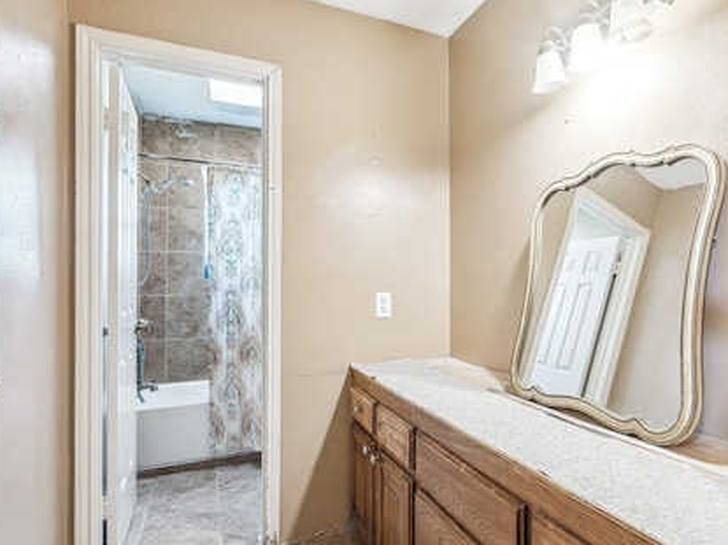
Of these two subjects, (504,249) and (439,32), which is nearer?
(504,249)

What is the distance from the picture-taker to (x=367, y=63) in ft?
7.16

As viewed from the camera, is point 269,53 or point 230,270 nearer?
point 269,53

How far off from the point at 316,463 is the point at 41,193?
1491mm

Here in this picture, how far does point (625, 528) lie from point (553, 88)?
1.37 meters

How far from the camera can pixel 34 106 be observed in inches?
58.7

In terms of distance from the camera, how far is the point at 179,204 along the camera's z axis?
12.0ft

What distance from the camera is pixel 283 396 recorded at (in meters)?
1.99

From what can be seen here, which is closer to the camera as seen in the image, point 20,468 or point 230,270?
point 20,468

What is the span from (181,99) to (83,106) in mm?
1455

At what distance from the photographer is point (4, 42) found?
4.22 ft

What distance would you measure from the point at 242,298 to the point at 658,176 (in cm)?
274

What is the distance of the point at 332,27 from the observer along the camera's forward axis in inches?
84.2

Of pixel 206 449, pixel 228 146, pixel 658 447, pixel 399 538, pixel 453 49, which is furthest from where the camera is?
pixel 228 146

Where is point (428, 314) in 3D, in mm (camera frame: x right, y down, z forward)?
(348, 220, 2212)

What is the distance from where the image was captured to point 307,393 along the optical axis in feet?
6.65

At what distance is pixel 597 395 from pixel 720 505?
52cm

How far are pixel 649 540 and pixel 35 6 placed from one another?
6.92 ft

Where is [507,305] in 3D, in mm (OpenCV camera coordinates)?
(624, 145, 1801)

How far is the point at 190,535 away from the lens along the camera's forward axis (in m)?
2.12

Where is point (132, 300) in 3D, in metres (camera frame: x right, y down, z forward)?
(-1.17, 0.15, 2.39)

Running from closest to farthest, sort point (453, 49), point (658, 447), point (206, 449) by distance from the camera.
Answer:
point (658, 447) → point (453, 49) → point (206, 449)

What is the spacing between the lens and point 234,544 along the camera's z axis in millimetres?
2022
